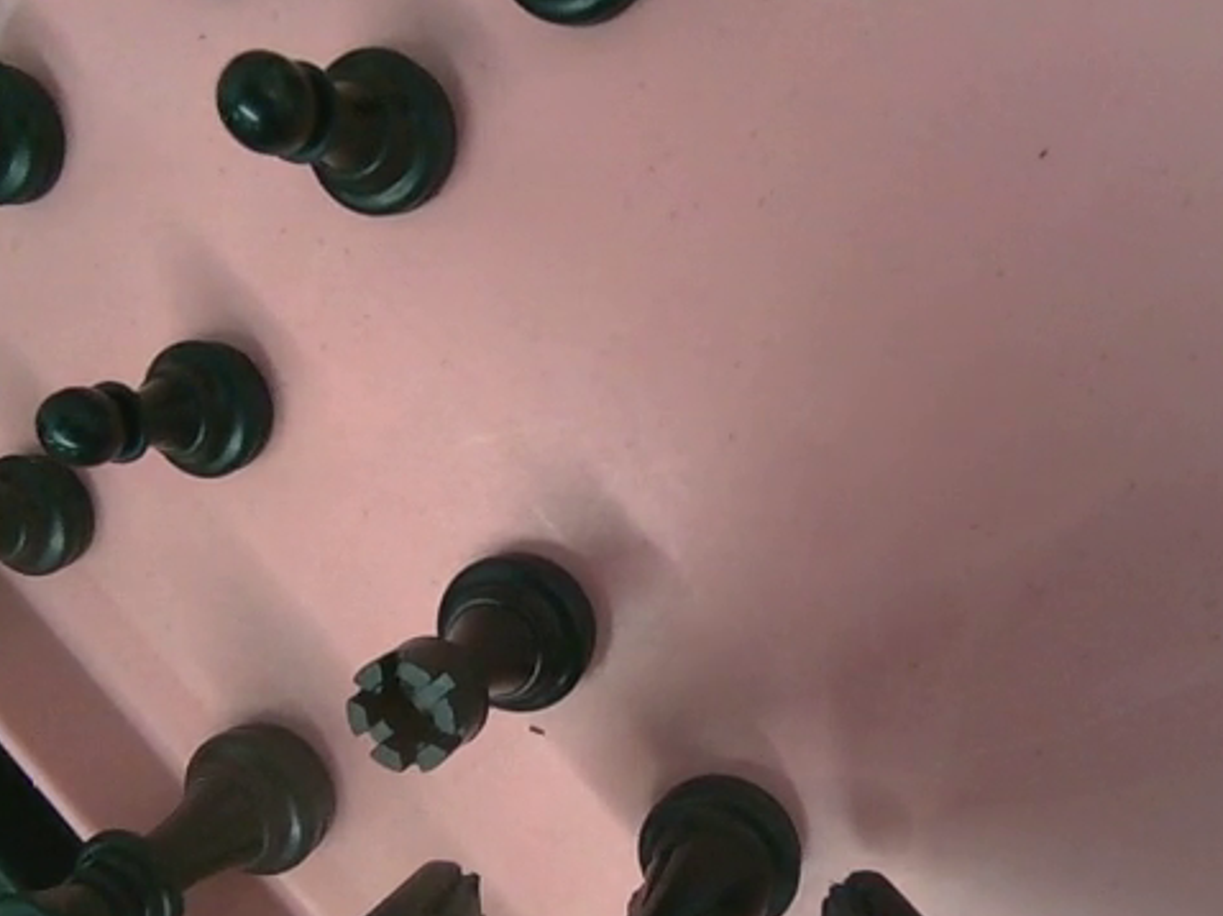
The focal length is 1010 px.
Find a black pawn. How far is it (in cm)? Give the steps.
Pixel: (367, 121)
Endpoints: (336, 62), (336, 198)
Size in the image = 198 - 62 = 136 px
Real size: about 1.3 cm
Distance = focal length * real size / size in the image = 1010 * 1.3 / 136 = 9.7 cm
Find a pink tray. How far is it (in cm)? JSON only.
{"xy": [963, 339], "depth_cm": 9.1}
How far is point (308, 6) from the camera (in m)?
0.10
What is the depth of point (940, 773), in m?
0.10
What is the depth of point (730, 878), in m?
0.10
